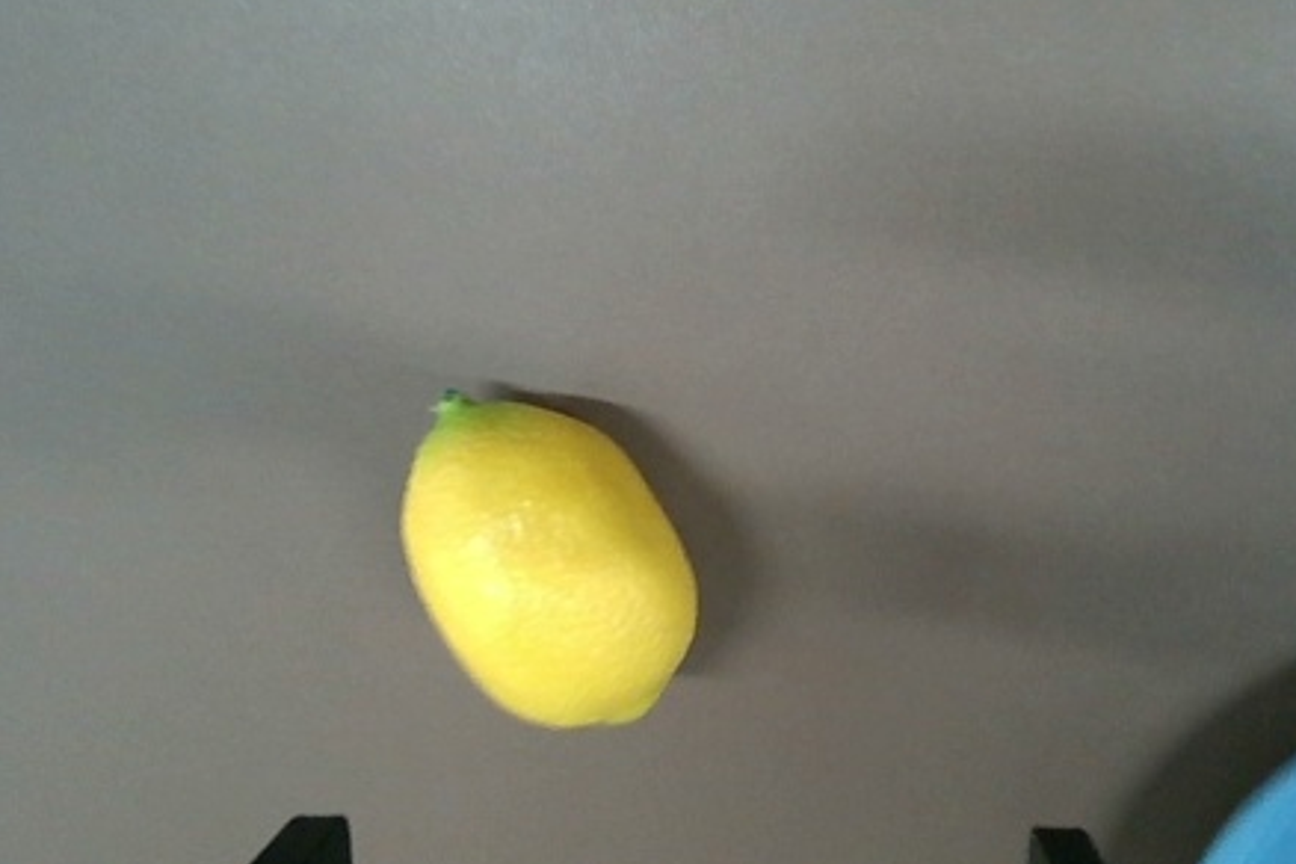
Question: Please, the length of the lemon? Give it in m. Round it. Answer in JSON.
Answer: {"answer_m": 0.09}

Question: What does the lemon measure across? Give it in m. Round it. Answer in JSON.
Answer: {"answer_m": 0.06}

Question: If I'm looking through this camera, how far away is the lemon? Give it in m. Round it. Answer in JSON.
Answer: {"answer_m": 0.26}

